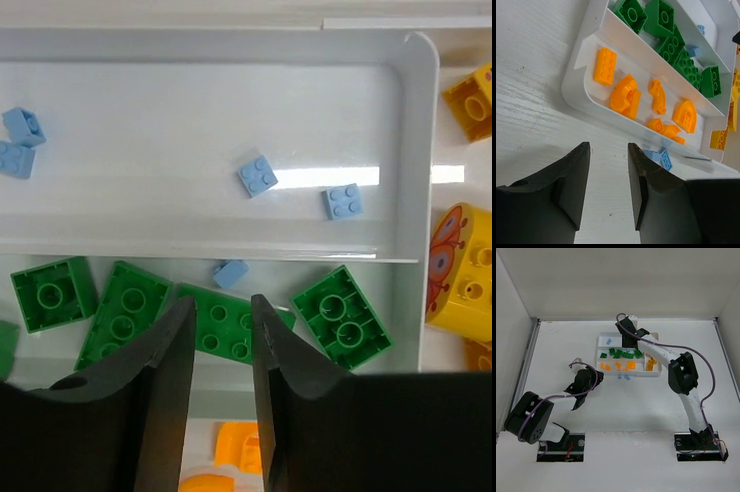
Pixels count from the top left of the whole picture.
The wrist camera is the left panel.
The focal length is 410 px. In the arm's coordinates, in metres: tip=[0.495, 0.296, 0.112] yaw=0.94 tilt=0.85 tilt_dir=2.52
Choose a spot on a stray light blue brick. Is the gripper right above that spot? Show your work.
Stray light blue brick: pixel (231, 273)
Going straight down, the gripper lands at: (229, 285)
Offset right in the picture ≈ 0.001 m
Offset up in the picture ≈ 0.007 m
Picture right, in the arm's axes = (cos(yaw), sin(yaw)) = (cos(0.94), sin(0.94)) = (0.590, 0.808)
Picture up, in the arm's axes = (-sin(yaw), cos(yaw)) = (-0.808, 0.590)
Move = offset right × picture right + offset up × picture up = 0.001 × (0.590, 0.808) + 0.007 × (-0.808, 0.590) = (-0.005, 0.005) m
Target = tip + move = (0.495, 0.296) + (-0.005, 0.005) = (0.490, 0.301) m
Length of the move = √((-0.005)² + 0.005²) = 0.007 m
Lined up (within 0.02 m)? 0.007 < 0.02, so yes
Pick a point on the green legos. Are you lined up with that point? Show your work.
Green legos: pixel (55, 292)
Going straight down, the gripper lands at: (229, 285)
Offset right in the picture ≈ -0.090 m
Offset up in the picture ≈ -0.002 m
Picture right, in the arm's axes = (cos(yaw), sin(yaw)) = (cos(0.94), sin(0.94)) = (0.590, 0.808)
Picture up, in the arm's axes = (-sin(yaw), cos(yaw)) = (-0.808, 0.590)
Move = offset right × picture right + offset up × picture up = -0.090 × (0.590, 0.808) + (-0.002) × (-0.808, 0.590) = (-0.051, -0.074) m
Target = tip + move = (0.495, 0.296) + (-0.051, -0.074) = (0.444, 0.222) m
Length of the move = √((-0.051)² + (-0.074)²) = 0.090 m
Lined up (within 0.02 m)? 0.090 ≥ 0.02, so no
